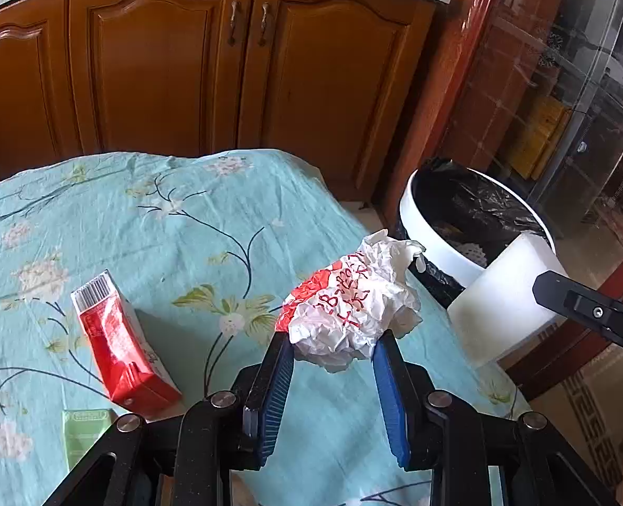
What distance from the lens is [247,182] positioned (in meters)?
0.343

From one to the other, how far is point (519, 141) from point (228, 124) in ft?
3.253

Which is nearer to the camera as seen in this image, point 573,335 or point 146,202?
point 146,202

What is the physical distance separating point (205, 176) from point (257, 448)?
0.320 meters

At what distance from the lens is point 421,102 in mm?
827

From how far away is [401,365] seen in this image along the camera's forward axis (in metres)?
0.089

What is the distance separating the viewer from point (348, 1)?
583 mm

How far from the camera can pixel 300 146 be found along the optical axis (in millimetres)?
872

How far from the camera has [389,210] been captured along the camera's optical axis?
104.7cm

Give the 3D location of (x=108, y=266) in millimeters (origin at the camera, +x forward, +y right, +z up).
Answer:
(236, -172, -11)

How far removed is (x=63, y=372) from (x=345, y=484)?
0.201 m

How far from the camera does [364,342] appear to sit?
0.345 feet

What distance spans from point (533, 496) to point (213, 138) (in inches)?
34.85

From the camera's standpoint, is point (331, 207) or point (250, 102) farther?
point (250, 102)

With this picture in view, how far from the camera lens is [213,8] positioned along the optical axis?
53.9 centimetres

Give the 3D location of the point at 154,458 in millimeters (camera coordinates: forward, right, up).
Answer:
(62, -40, -50)

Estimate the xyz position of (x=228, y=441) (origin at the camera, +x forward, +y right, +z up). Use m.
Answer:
(0.067, -0.021, -0.045)

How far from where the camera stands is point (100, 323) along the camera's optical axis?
0.514 ft

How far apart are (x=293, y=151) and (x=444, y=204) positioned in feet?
1.836

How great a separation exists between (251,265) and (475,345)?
0.180m

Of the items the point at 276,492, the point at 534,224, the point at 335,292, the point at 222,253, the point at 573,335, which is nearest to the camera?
the point at 335,292

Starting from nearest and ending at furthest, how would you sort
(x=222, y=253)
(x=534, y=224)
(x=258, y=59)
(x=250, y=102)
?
(x=222, y=253) → (x=534, y=224) → (x=258, y=59) → (x=250, y=102)

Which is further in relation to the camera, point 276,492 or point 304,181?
point 304,181
